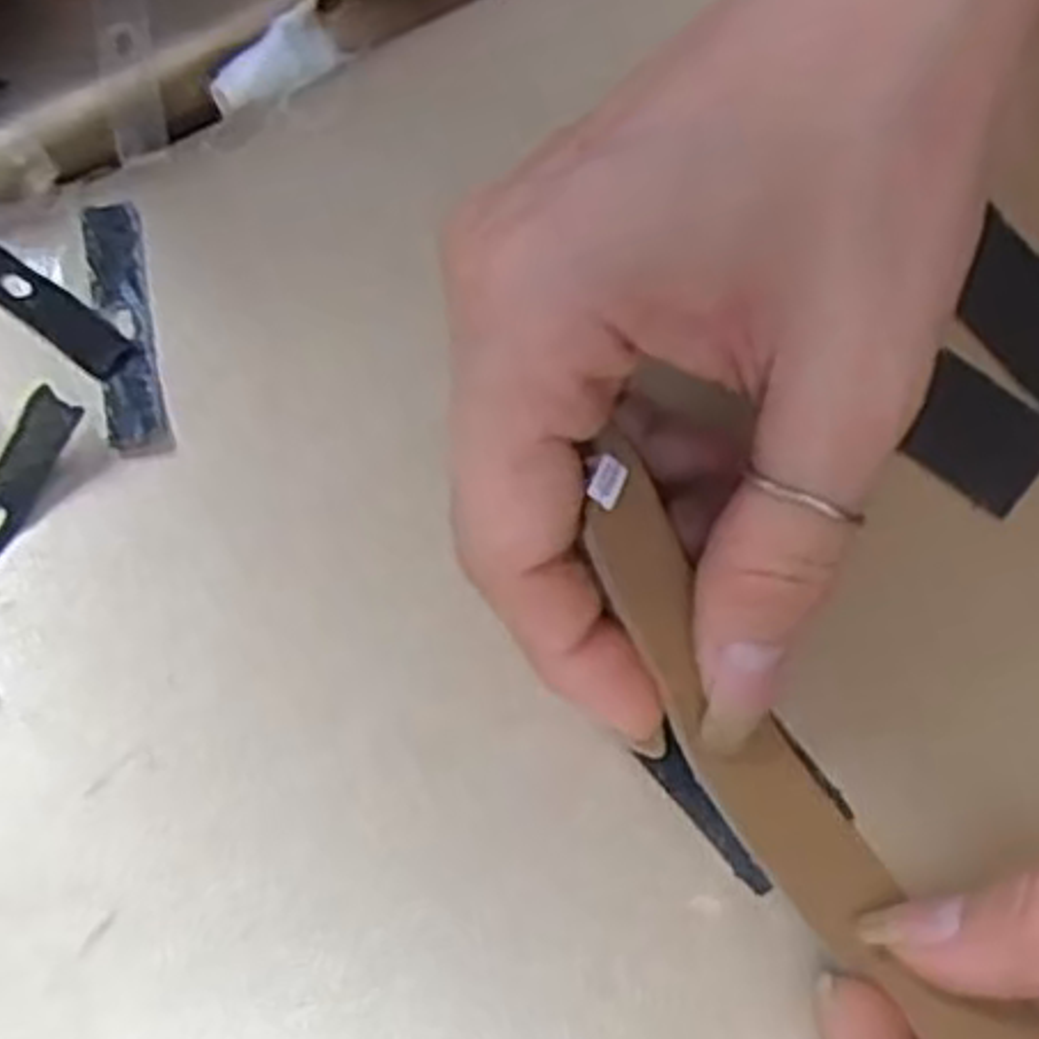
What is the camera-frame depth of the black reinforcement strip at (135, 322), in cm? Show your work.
Edge pixels: (105, 204), (144, 455)
Physical span parallel to the image plane ≈ 4.8 cm
Span in the image = √((144 - 105)² + (455 - 204)²) = 254 px
Focal length ≈ 1360 px
Depth = focal length × physical span / span in the image = 1360 × 4.8 / 254 = 25.7 cm
